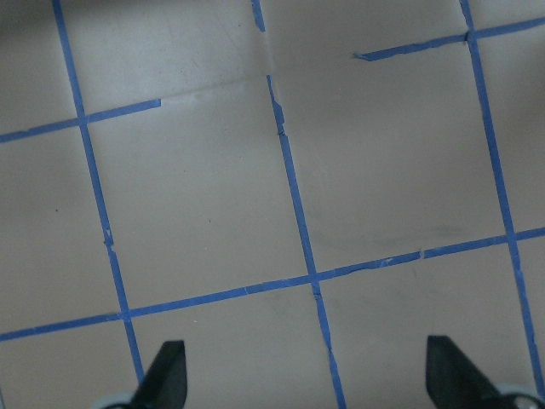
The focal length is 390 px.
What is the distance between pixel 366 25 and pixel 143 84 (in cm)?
27.9

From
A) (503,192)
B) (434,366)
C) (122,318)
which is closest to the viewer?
(434,366)

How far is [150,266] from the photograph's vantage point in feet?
1.614

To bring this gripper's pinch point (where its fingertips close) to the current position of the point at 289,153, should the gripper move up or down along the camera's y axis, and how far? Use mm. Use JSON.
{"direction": "up", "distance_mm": 118}

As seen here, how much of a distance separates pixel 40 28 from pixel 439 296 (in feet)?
1.945

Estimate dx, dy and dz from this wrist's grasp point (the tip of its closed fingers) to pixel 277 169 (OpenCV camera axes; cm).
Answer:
(-1.1, -9.9, 32.0)

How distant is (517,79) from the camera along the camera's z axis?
1.511 ft

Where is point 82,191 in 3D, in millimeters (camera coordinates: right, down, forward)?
(-245, -13, 493)

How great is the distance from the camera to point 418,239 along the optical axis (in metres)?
0.473

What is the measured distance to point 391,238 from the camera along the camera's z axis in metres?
0.475

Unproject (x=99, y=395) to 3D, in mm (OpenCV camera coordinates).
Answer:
(-228, 248, 501)

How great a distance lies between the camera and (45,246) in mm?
498

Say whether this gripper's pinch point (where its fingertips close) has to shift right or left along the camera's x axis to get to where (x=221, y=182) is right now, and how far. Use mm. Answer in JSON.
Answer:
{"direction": "left", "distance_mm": 79}

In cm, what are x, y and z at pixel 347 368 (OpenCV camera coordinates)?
(8.5, 20.5, 48.3)

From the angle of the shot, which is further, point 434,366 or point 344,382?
point 344,382

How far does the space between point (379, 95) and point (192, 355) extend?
39.4cm

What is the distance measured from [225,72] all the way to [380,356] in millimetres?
395

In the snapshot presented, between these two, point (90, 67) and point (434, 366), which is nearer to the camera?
point (434, 366)

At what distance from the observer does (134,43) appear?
0.483 metres

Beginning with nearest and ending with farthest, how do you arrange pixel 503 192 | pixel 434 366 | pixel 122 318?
pixel 434 366
pixel 503 192
pixel 122 318

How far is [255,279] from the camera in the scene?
1.593 feet

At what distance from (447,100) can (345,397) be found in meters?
0.380

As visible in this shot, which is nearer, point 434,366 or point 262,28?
point 434,366

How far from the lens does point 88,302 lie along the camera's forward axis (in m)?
0.498

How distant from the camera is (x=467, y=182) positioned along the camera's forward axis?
0.468 m

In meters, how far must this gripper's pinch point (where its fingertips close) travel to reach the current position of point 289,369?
0.359

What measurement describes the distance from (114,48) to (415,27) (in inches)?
14.39
